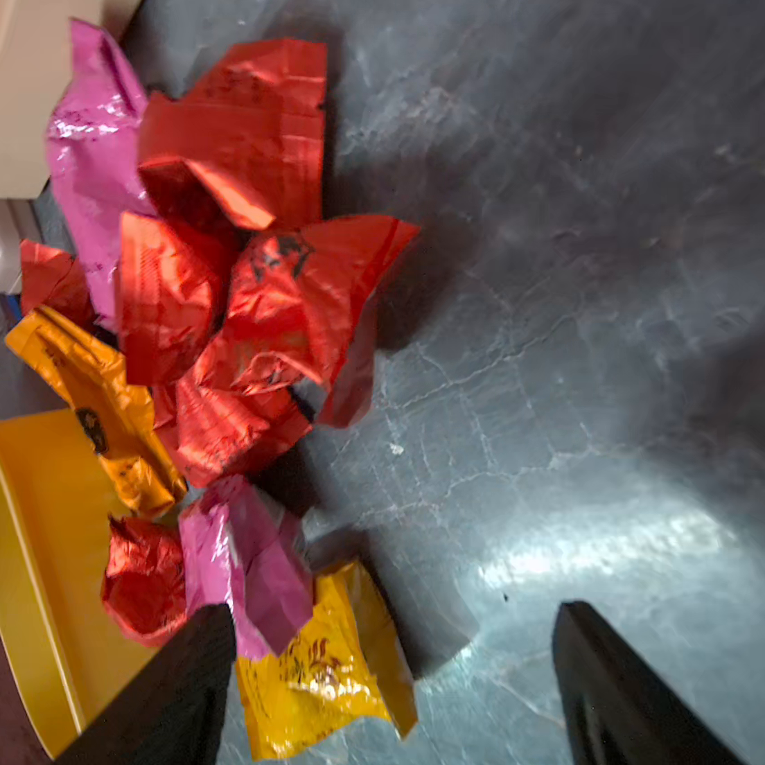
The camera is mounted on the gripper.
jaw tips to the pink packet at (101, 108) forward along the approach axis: 16.0 centimetres.
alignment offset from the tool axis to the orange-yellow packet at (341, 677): 1.7 centimetres to the left; 8.1 centimetres down.
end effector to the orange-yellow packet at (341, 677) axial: 4.3 centimetres.
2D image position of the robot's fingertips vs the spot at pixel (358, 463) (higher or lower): Lower.
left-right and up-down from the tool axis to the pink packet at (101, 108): 12.3 centimetres to the left; 9.3 centimetres up.
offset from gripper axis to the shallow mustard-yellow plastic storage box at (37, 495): 20.9 centimetres to the left; 9.7 centimetres down.
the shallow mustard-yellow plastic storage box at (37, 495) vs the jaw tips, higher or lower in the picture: Higher.
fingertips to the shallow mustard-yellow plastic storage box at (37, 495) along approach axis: 15.2 centimetres.
